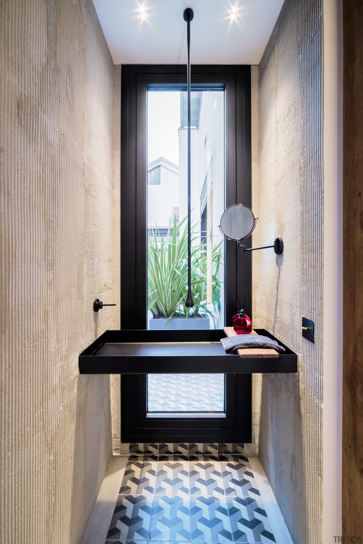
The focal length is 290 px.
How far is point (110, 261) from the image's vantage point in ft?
5.99

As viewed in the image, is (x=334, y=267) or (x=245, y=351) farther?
(x=245, y=351)

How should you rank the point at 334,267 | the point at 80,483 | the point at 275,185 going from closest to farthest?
the point at 334,267 < the point at 80,483 < the point at 275,185

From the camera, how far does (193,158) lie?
1920mm

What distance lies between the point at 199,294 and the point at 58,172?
1.14 meters

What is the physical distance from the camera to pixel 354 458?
95 cm

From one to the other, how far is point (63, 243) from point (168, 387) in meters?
1.25

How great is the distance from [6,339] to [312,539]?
4.21 ft

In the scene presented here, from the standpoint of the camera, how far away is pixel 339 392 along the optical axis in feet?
3.34

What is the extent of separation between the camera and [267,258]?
171 centimetres

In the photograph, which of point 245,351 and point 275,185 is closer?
point 245,351

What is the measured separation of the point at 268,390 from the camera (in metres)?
1.71

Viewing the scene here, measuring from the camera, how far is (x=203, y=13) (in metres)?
1.48

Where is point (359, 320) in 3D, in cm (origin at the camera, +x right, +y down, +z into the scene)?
(57, 16, 95)

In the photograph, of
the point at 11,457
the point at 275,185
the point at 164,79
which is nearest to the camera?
the point at 11,457

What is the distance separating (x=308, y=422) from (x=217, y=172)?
150 cm

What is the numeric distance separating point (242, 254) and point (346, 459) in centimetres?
119

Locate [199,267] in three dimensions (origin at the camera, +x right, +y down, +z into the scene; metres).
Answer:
(0.12, -0.03, 1.92)

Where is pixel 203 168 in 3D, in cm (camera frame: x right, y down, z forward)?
(14, -68, 193)

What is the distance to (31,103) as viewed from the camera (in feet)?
2.82

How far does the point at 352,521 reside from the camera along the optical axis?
0.95m

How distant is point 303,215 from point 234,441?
1.48 meters

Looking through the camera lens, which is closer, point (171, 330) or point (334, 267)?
point (334, 267)
